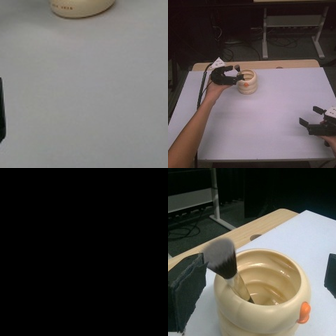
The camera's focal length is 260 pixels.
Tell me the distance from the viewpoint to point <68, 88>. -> about 25.9 cm
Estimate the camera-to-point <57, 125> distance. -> about 22.6 cm
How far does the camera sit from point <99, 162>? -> about 19.1 cm
